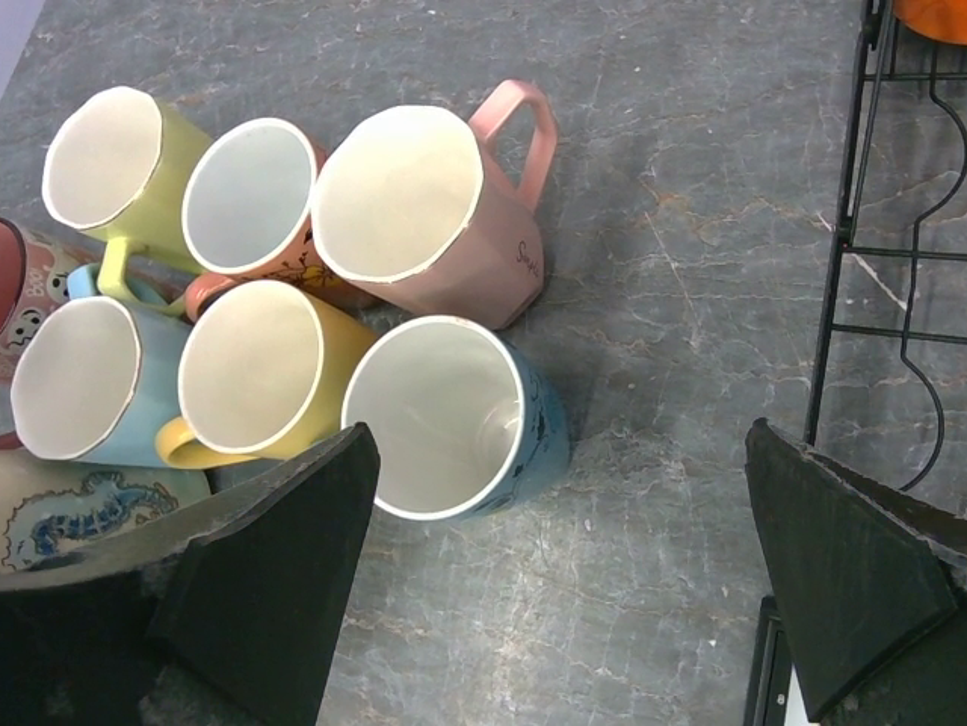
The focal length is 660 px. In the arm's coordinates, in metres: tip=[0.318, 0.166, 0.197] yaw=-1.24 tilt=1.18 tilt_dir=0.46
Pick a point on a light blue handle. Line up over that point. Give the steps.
Light blue handle: pixel (82, 280)
Where the gripper would land: (679, 496)
Offset right in the picture ≈ -0.295 m
Offset up in the picture ≈ 0.111 m
Picture right, in the arm's axes = (cos(yaw), sin(yaw)) = (cos(-1.24), sin(-1.24)) = (0.325, -0.946)
Picture up, in the arm's axes = (-sin(yaw), cos(yaw)) = (0.946, 0.325)
Move = offset right * picture right + offset up * picture up = -0.295 * (0.325, -0.946) + 0.111 * (0.946, 0.325) = (0.009, 0.315) m
Goal = tip + move = (0.318, 0.166) + (0.009, 0.315) = (0.327, 0.481) m
Length of the move = sqrt(0.009^2 + 0.315^2) = 0.315 m
Lined up already (within 0.02 m)? 0.315 >= 0.02, so no
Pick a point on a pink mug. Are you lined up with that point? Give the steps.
Pink mug: pixel (425, 230)
Where the gripper would land: (679, 496)
Offset right in the picture ≈ -0.107 m
Offset up in the picture ≈ 0.125 m
Picture right, in the arm's axes = (cos(yaw), sin(yaw)) = (cos(-1.24), sin(-1.24)) = (0.325, -0.946)
Picture up, in the arm's axes = (-sin(yaw), cos(yaw)) = (0.946, 0.325)
Move = offset right * picture right + offset up * picture up = -0.107 * (0.325, -0.946) + 0.125 * (0.946, 0.325) = (0.083, 0.142) m
Goal = tip + move = (0.318, 0.166) + (0.083, 0.142) = (0.401, 0.308) m
Length of the move = sqrt(0.083^2 + 0.142^2) = 0.164 m
Lined up (within 0.02 m)? 0.164 >= 0.02, so no
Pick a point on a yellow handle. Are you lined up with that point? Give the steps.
Yellow handle: pixel (185, 454)
Where the gripper would land: (679, 496)
Offset right in the picture ≈ -0.229 m
Offset up in the picture ≈ 0.019 m
Picture right, in the arm's axes = (cos(yaw), sin(yaw)) = (cos(-1.24), sin(-1.24)) = (0.325, -0.946)
Picture up, in the arm's axes = (-sin(yaw), cos(yaw)) = (0.946, 0.325)
Move = offset right * picture right + offset up * picture up = -0.229 * (0.325, -0.946) + 0.019 * (0.946, 0.325) = (-0.056, 0.223) m
Goal = tip + move = (0.318, 0.166) + (-0.056, 0.223) = (0.262, 0.389) m
Length of the move = sqrt((-0.056)^2 + 0.223^2) = 0.230 m
Lined up (within 0.02 m)? 0.230 >= 0.02, so no
